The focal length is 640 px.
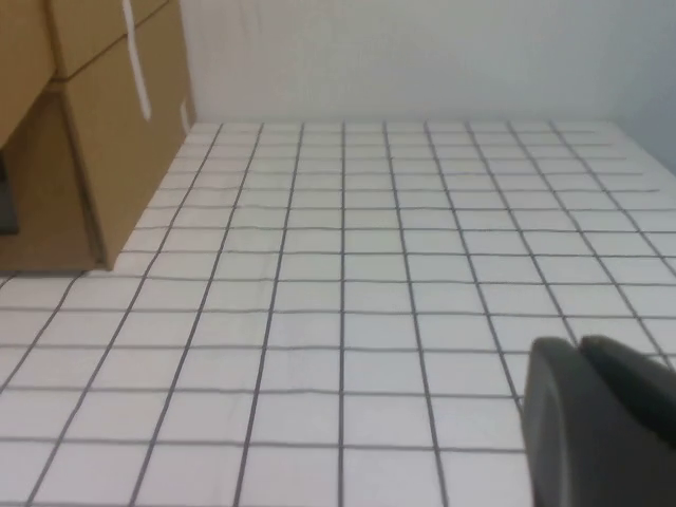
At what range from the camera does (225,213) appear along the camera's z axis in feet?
1.795

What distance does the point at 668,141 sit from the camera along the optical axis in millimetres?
753

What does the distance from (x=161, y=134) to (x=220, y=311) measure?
254mm

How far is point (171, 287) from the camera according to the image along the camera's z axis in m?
0.449

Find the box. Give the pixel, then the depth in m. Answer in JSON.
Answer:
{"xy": [116, 127], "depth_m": 0.489}

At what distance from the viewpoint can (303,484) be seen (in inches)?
11.87

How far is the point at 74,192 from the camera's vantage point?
1.424 ft

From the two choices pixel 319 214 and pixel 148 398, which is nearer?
pixel 148 398

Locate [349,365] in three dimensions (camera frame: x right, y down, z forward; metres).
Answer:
(0.011, 0.062, 0.373)

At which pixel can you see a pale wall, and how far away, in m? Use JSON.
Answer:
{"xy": [423, 52], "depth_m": 0.718}

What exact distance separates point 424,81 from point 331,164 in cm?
17.7

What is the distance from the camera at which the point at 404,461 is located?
0.312 m

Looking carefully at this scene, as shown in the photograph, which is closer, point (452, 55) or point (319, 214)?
point (319, 214)

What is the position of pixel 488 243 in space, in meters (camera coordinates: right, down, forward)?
(0.124, -0.014, 0.499)

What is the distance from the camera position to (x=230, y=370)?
0.372 m

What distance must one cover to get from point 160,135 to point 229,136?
11.9 cm

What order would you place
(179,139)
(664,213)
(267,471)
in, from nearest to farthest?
(267,471)
(664,213)
(179,139)

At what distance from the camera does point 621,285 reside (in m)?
0.447

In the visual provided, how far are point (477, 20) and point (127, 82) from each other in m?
0.392
